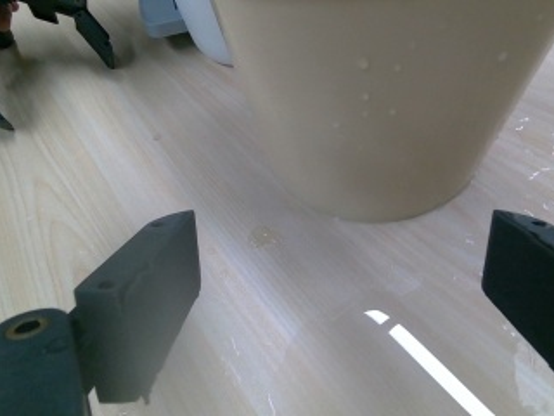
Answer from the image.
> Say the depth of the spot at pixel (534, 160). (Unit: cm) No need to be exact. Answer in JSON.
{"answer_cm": 20}
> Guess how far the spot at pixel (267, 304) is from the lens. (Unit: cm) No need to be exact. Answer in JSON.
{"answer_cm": 19}
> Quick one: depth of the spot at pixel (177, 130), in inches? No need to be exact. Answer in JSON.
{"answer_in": 10}
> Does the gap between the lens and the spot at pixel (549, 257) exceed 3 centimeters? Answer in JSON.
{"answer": true}
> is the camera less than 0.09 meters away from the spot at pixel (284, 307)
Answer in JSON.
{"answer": false}
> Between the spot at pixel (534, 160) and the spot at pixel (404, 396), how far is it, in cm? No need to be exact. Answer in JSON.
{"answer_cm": 15}
